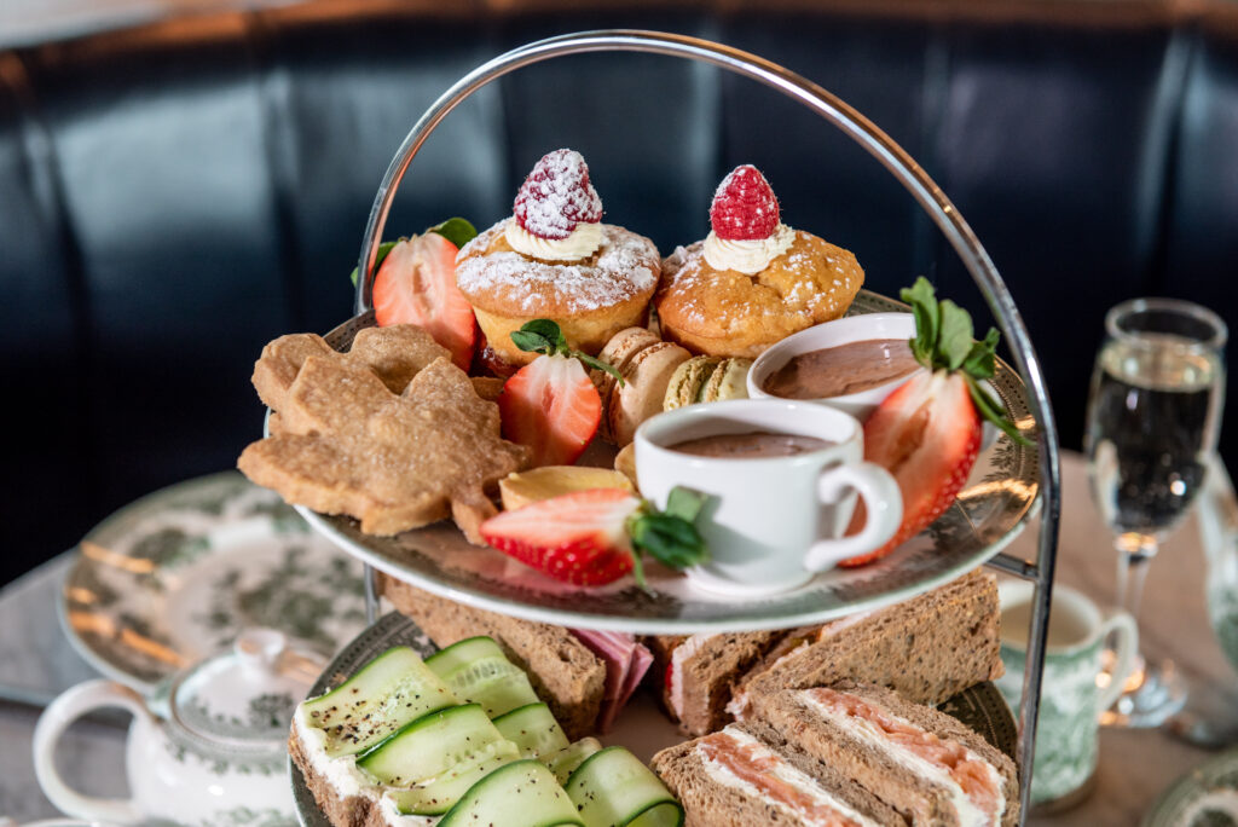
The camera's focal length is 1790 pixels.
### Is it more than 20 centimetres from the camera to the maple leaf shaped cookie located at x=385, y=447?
yes

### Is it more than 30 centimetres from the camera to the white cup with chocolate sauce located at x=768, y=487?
yes

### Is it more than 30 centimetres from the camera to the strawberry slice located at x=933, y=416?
yes

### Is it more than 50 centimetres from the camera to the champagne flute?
yes

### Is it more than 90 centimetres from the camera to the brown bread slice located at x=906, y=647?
no

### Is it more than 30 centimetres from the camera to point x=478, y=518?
yes

